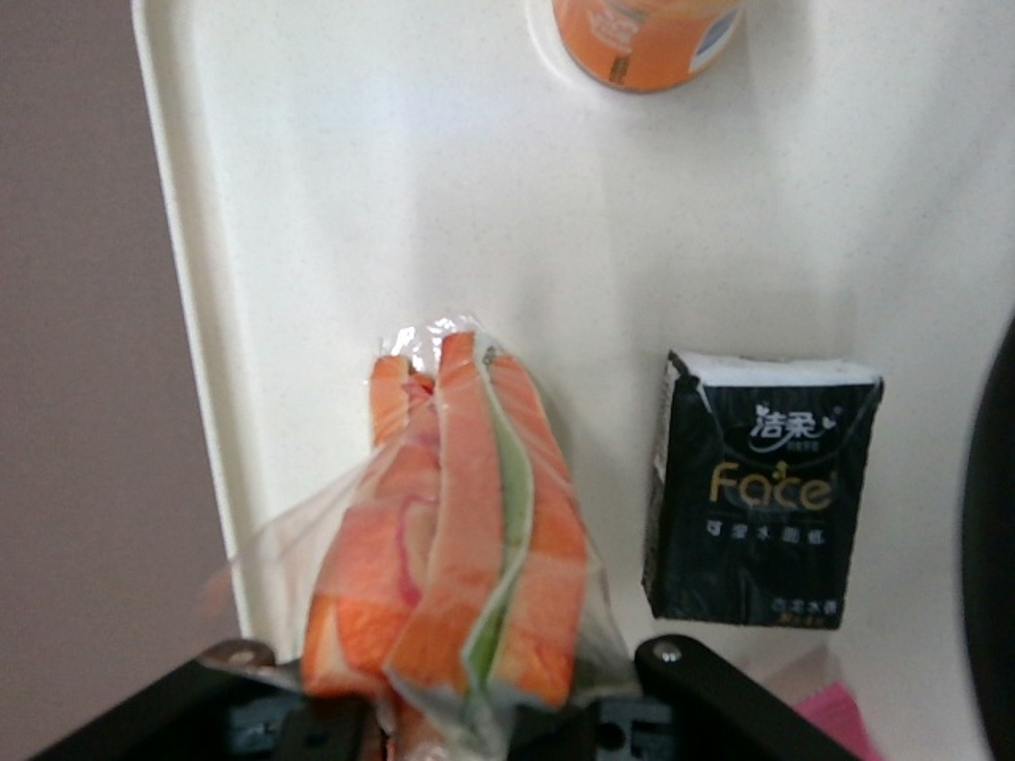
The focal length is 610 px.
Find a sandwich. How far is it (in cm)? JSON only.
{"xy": [462, 541], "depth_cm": 11.3}
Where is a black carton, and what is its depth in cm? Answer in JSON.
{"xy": [762, 493], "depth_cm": 15.7}
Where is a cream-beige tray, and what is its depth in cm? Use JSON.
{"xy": [319, 208], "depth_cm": 17.9}
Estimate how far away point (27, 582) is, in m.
0.207
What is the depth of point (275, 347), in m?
0.186
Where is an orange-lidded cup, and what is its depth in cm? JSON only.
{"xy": [643, 38], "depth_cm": 13.8}
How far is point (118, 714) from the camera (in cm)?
9.5
